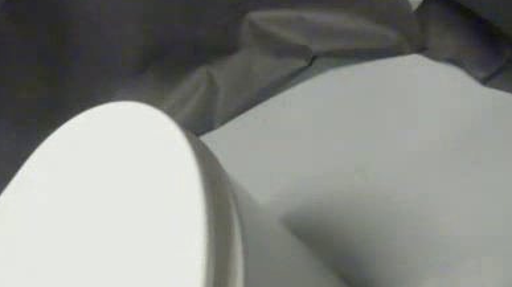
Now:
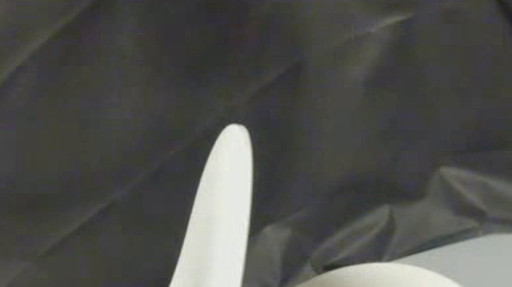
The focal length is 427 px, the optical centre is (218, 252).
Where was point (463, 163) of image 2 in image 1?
[270, 3]
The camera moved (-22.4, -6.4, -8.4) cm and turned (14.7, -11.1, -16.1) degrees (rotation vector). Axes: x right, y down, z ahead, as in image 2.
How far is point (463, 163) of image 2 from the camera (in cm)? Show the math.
In image 1: (270, 3)
Lens distortion: too large to triangulate
Depth by eye ≈ 88.8 cm
